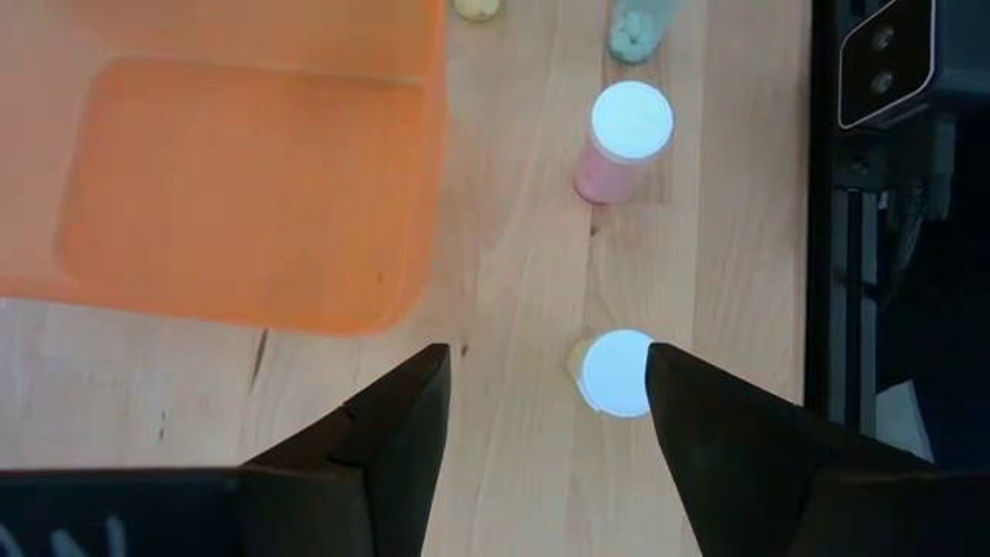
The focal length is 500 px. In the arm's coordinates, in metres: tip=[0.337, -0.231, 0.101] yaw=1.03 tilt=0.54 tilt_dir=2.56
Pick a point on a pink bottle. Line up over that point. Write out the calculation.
Pink bottle: pixel (630, 130)
Spot straight below the gripper: (517, 375)
Offset right in the picture ~ 0.034 m
Offset up in the picture ~ 0.078 m
Picture right, in the arm's axes = (cos(yaw), sin(yaw)) = (cos(1.03), sin(1.03)) = (0.515, 0.857)
Picture up, in the arm's axes = (-sin(yaw), cos(yaw)) = (-0.857, 0.515)
Move = offset right * picture right + offset up * picture up = 0.034 * (0.515, 0.857) + 0.078 * (-0.857, 0.515) = (-0.049, 0.069) m
Goal = tip + move = (0.337, -0.231) + (-0.049, 0.069) = (0.288, -0.162) m
Length of the move = sqrt((-0.049)**2 + 0.069**2) = 0.085 m
Already lined up (within 0.02 m)? 0.085 >= 0.02, so no
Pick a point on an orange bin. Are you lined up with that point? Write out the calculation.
Orange bin: pixel (221, 124)
Spot straight below the gripper: (517, 375)
Offset right in the picture ~ -0.135 m
Offset up in the picture ~ 0.115 m
Picture right, in the arm's axes = (cos(yaw), sin(yaw)) = (cos(1.03), sin(1.03)) = (0.515, 0.857)
Picture up, in the arm's axes = (-sin(yaw), cos(yaw)) = (-0.857, 0.515)
Move = offset right * picture right + offset up * picture up = -0.135 * (0.515, 0.857) + 0.115 * (-0.857, 0.515) = (-0.168, -0.056) m
Goal = tip + move = (0.337, -0.231) + (-0.168, -0.056) = (0.169, -0.287) m
Length of the move = sqrt((-0.168)**2 + (-0.056)**2) = 0.177 m
Lined up (within 0.02 m)? 0.177 >= 0.02, so no
